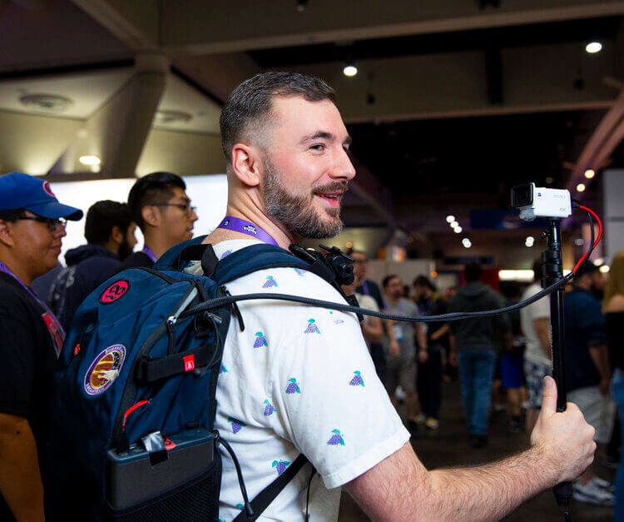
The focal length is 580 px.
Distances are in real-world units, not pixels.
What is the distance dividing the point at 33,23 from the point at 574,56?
620 cm

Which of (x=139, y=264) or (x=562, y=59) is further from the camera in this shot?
(x=562, y=59)

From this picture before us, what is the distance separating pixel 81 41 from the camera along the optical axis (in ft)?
18.9

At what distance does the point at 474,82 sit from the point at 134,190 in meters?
6.14

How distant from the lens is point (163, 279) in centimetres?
94

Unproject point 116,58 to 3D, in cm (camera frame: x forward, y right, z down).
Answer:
(581, -195, -202)

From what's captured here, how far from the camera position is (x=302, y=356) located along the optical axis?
0.80 metres

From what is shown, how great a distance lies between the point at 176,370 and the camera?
2.55 ft

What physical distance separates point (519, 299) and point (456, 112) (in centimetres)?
302

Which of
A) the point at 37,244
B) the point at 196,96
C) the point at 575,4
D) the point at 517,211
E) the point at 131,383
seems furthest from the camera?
the point at 196,96

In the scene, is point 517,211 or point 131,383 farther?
point 517,211

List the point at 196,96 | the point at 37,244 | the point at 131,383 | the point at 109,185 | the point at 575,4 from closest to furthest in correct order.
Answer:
the point at 131,383, the point at 37,244, the point at 109,185, the point at 575,4, the point at 196,96

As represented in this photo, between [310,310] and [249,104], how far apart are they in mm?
419

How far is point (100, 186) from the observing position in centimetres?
302

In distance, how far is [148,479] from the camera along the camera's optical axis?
0.75 metres

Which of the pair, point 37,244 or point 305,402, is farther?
point 37,244

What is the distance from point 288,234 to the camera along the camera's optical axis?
108 centimetres

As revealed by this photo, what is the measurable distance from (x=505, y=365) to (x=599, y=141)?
545cm

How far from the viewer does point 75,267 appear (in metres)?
2.43

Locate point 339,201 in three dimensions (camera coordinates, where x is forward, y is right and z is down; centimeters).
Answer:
(110, 5, -11)

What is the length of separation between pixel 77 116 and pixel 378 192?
30.9 feet

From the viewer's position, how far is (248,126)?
1.04 meters

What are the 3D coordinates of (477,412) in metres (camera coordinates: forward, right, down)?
(5.01, 1.43, 1.30)
